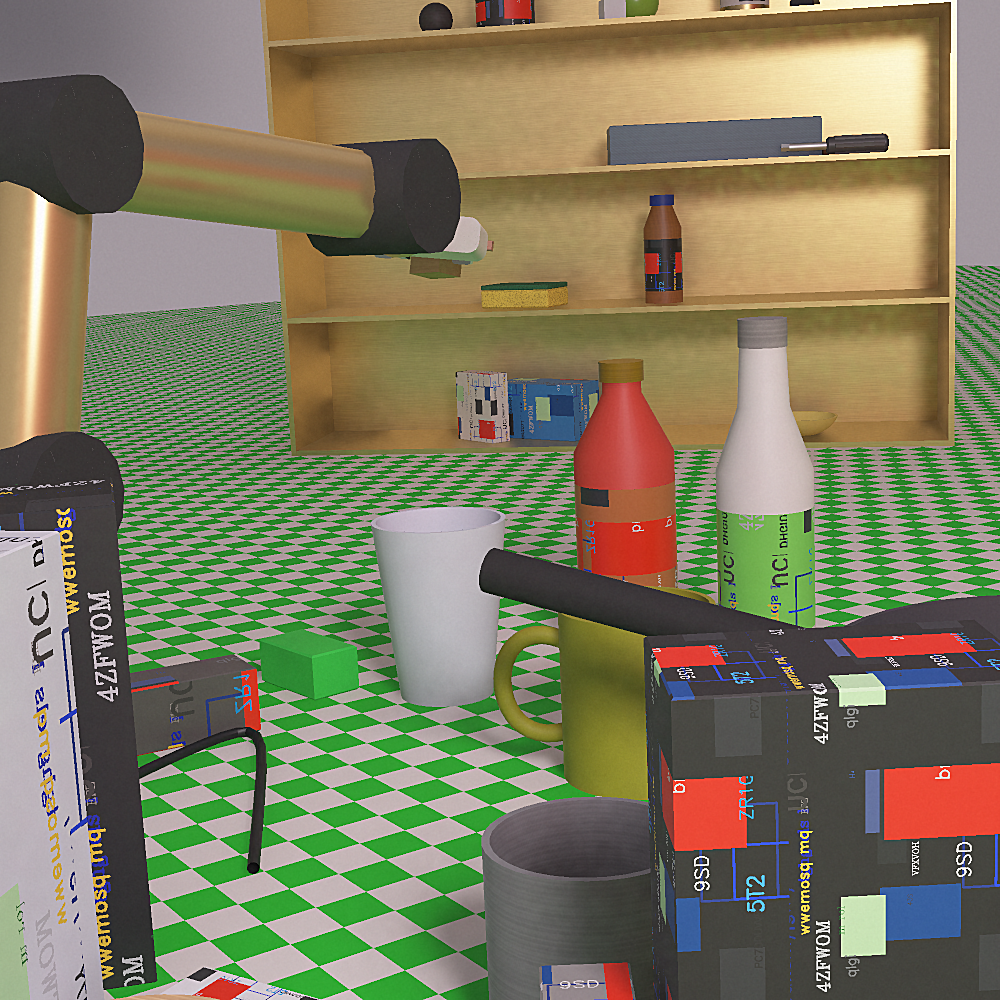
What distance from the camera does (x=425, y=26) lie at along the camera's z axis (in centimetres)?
201.1

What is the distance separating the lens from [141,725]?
93.8 cm

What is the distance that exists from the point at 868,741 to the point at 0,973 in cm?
30.1

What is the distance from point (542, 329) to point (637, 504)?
1.122 metres

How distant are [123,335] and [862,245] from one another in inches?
107.86

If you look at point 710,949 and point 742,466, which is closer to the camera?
point 710,949

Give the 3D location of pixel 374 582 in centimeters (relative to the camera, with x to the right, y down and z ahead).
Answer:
(-10.5, 6.9, 134.9)

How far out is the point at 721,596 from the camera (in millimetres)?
1005

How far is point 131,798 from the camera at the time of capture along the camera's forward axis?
2.116 feet

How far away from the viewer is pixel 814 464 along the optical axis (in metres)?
1.828

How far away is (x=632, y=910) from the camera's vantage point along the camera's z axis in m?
0.555

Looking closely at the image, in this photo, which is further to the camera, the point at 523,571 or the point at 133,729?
the point at 523,571

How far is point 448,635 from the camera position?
993 millimetres

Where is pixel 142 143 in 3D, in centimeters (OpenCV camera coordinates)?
(-23.1, -23.1, 104.5)

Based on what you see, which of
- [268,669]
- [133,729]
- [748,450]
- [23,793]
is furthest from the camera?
[268,669]

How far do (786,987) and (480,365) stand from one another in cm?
177.5

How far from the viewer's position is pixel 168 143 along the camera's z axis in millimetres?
1062
